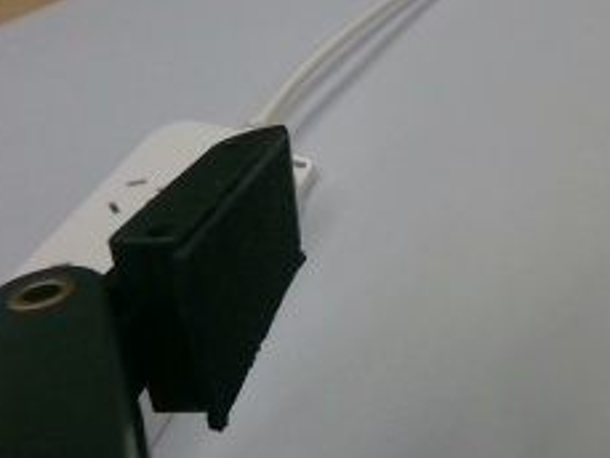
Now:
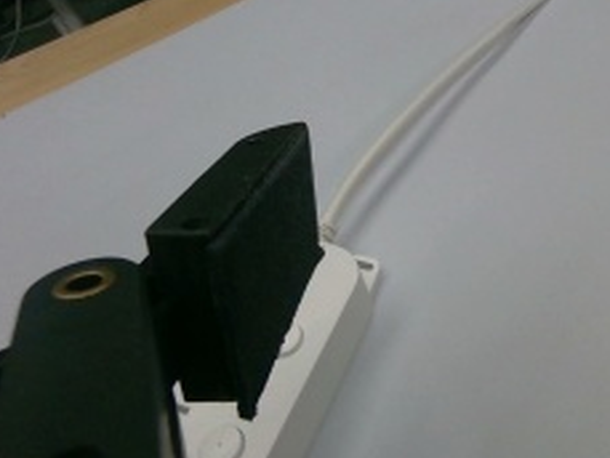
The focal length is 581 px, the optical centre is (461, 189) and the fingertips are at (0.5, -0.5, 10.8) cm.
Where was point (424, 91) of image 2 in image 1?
[370, 7]
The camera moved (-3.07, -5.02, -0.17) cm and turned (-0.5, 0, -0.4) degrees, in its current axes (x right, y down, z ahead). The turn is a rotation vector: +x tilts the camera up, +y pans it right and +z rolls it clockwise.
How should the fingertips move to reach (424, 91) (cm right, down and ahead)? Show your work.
Match in image 1: (370, 7)
Lens distortion: small
Corrected for the turn = (370, 7) rotated by (0.5, 0, 0.4) degrees = (371, 1)
Disparity in y = 1 - 91 = -90 px
Pixels from centre = 1 - 189 = -188 px
Depth = (focal length * move down - pixels from centre * move ahead) / disparity = (581 * (-5.02) - (-188) * (-0.17)) / (-90) = (-2916.62 - 31.96) / (-90) = -2948.58 / (-90) = 32.8 cm
Right of the camera = (x - centre x) * depth / focal length = (424 - 461) * 32.8 / 581 = -2.1 cm
Down from the camera = (y - centre y) * depth / focal length = (91 - 189) * 32.8 / 581 = -5.5 cm
Offset = (right, down, depth) - fingertips = (-2.1, -5.5, 32.8) - (0.5, -0.5, 10.8) = (-2.6, -5.0, 22.0) cm
Between the fingers? no
